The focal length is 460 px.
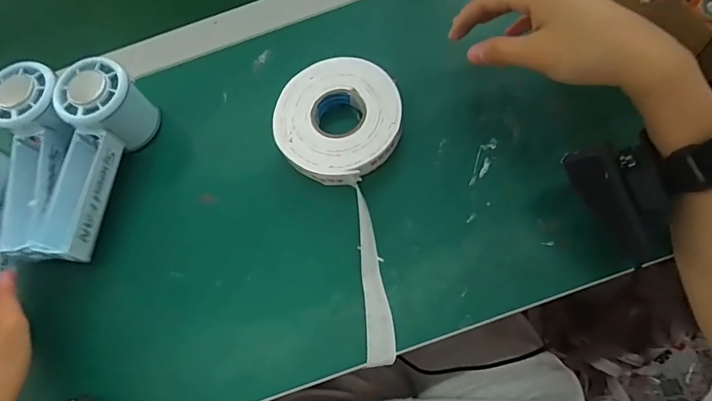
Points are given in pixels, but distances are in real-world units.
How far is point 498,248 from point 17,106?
375 mm

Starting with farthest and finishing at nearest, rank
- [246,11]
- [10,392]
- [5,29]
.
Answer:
[5,29]
[246,11]
[10,392]

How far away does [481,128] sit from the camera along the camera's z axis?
361mm

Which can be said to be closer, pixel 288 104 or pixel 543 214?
pixel 543 214

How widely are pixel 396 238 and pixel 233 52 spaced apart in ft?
0.750

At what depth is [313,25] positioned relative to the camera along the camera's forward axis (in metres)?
0.417

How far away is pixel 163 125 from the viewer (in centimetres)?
39.3

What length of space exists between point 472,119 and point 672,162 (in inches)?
5.69

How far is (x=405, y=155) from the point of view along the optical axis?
35.9 centimetres

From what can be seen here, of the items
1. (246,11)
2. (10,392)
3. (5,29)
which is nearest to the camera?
(10,392)

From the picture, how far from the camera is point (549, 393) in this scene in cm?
46.1

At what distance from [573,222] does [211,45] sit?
13.40 inches

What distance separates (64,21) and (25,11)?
0.068 meters

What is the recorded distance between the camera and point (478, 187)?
13.51 inches

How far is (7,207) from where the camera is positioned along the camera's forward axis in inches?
13.28

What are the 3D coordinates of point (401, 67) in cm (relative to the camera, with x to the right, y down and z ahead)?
(3.9, -11.4, 39.0)

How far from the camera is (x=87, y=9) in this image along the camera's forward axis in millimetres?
863

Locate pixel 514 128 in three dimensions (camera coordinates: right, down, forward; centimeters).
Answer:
(12.3, -5.6, 35.6)

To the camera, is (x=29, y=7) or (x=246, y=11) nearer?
(x=246, y=11)

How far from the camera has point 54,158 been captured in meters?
0.362

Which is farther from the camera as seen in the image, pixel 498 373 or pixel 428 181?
pixel 498 373

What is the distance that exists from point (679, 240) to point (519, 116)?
0.137 metres

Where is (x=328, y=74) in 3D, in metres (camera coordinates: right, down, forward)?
(-0.022, -0.101, 0.368)
